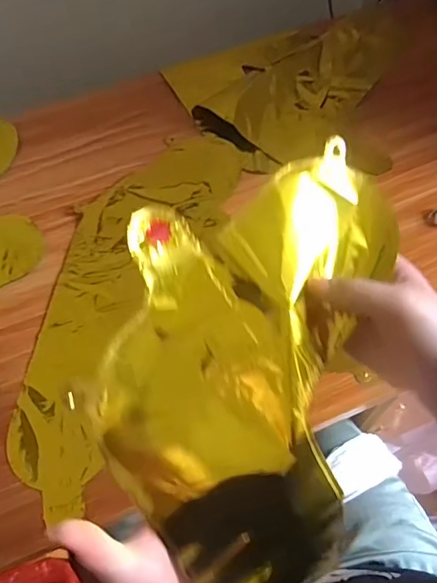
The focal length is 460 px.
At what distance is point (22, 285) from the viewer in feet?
1.792

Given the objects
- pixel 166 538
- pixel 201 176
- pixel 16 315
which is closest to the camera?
pixel 166 538

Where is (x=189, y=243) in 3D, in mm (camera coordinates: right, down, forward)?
(-17, -25, 295)

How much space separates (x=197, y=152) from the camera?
24.96 inches

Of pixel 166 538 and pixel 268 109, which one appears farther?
pixel 268 109

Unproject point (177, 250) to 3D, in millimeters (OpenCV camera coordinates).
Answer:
(-24, -21, 292)

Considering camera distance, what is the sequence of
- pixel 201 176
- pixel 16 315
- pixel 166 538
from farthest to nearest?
1. pixel 201 176
2. pixel 16 315
3. pixel 166 538

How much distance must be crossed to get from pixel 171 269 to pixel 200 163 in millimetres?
367

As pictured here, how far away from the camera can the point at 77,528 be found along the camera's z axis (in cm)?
23.1

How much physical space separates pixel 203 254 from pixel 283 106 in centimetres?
43.7

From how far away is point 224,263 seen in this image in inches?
12.00

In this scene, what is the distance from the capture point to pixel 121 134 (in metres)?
0.663

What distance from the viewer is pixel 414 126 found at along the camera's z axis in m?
0.637

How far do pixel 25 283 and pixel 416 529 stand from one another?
1.883 ft

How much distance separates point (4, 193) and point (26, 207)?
4.1 centimetres

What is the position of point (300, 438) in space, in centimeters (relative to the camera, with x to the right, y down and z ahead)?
(5.8, 10.4, 30.9)

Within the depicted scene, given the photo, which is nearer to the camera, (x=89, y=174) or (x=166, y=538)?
(x=166, y=538)

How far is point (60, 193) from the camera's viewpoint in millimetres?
613

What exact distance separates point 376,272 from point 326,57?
0.495 meters

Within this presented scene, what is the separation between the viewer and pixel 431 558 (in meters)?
0.521

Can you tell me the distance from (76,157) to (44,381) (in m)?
0.305

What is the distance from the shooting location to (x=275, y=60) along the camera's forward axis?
2.383 ft

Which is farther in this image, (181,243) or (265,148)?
(265,148)
